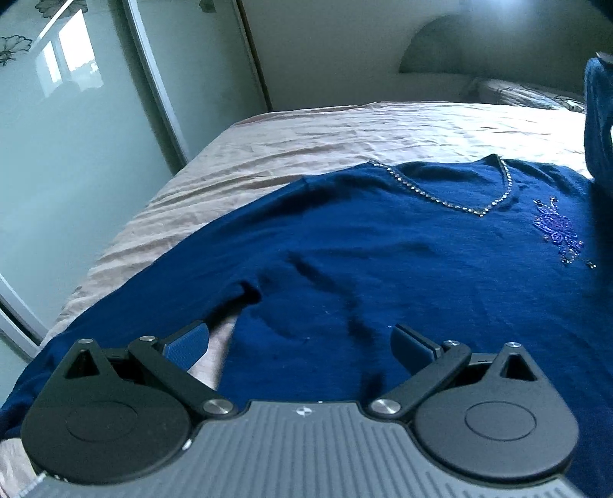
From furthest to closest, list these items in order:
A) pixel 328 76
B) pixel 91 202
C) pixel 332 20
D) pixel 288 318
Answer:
pixel 328 76, pixel 332 20, pixel 91 202, pixel 288 318

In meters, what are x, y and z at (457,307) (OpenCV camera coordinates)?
(0.110, 0.036, 0.178)

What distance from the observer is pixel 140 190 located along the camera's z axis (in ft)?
2.40

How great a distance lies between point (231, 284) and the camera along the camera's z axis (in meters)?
0.22

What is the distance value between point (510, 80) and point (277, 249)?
1548 mm

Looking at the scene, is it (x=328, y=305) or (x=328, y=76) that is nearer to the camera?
(x=328, y=305)

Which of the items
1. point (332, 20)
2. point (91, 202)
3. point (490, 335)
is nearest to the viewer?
point (490, 335)

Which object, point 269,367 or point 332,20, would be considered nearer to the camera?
point 269,367

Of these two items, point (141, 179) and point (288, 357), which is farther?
point (141, 179)

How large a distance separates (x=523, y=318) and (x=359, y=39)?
1458 millimetres

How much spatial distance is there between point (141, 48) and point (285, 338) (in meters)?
0.93

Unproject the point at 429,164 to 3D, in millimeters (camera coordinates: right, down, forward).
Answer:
(158, -114, 313)

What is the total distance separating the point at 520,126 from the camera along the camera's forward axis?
40.1cm

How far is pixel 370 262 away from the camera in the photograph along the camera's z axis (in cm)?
22.7

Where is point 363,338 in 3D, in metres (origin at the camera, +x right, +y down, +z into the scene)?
(0.040, 0.054, 0.180)

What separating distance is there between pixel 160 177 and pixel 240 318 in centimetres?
78.7

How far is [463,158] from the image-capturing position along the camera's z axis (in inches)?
13.21

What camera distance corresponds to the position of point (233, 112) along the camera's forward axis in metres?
1.15

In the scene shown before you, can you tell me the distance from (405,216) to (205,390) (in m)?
0.24

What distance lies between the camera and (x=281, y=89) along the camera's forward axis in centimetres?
138.7

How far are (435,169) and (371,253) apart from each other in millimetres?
160

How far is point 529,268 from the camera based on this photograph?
0.18 m

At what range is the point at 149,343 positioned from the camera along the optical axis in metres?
0.09
